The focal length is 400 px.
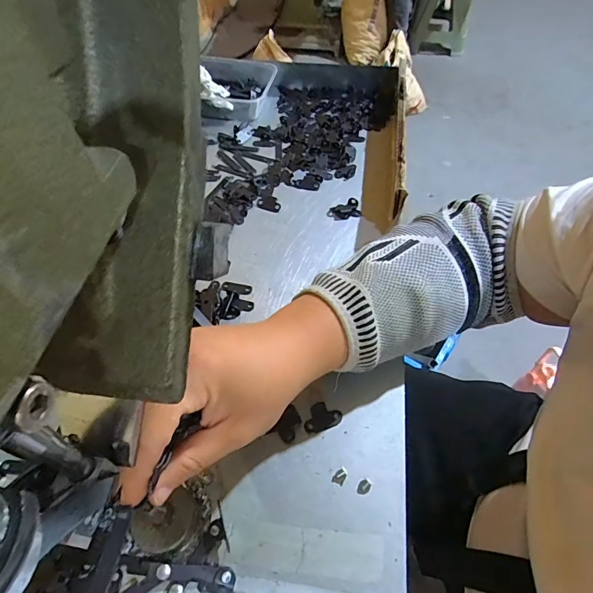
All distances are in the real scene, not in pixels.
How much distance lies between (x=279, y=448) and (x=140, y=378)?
167mm

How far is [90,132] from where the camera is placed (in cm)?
12.5

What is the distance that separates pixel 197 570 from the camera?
24.1cm

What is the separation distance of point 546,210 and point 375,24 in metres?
2.67

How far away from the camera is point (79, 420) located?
6.74 inches

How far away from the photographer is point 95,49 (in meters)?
0.12

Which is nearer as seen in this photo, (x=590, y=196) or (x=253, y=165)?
(x=590, y=196)

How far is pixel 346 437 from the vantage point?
0.29 meters

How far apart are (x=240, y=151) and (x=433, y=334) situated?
34.9 cm

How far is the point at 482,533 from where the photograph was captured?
14.92 inches

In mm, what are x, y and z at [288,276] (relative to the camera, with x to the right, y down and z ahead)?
(-8, -19, 391)

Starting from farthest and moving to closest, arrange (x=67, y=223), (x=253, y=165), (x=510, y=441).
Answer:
(x=253, y=165)
(x=510, y=441)
(x=67, y=223)

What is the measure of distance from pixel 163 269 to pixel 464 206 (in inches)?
10.55

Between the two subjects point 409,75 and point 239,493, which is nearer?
point 239,493

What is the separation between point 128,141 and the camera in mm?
127

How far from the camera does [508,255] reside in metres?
0.30

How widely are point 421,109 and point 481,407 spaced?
1.88m

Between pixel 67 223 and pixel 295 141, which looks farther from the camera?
pixel 295 141

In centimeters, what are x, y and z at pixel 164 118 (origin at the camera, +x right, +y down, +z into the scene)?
(-4.0, -5.4, 12.3)

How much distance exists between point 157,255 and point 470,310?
251 millimetres

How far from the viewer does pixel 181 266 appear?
137 mm

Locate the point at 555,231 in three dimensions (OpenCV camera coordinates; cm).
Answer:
(17.3, -4.4, 27.0)

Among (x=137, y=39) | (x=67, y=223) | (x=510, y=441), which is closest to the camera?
(x=67, y=223)
